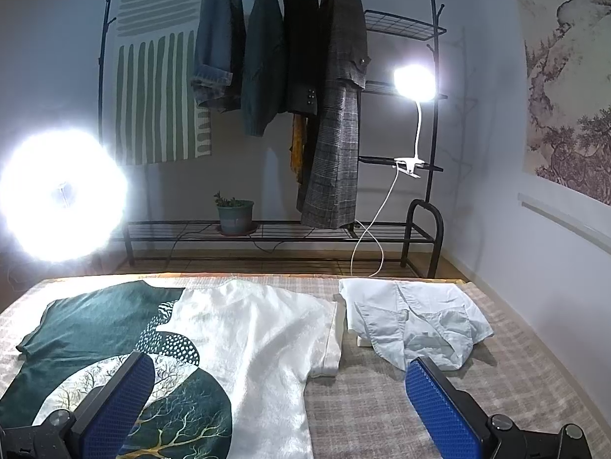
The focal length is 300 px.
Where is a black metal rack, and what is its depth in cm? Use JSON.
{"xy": [378, 21], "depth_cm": 86.5}
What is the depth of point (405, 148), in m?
1.469
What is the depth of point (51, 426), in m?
0.057
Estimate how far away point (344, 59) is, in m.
0.753
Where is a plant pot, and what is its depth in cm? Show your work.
Location: (235, 218)
Opposite edges: (219, 221), (251, 216)
Apparent size = sqrt((251 - 219)^2 + (221 - 216)^2) = 32 px
Real size ≈ 13.2 cm
Distance from the camera = focal length * real size / apparent size = 300 * 13.2 / 32 = 123.8 cm
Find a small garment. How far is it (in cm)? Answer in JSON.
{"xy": [265, 45], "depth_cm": 76.3}
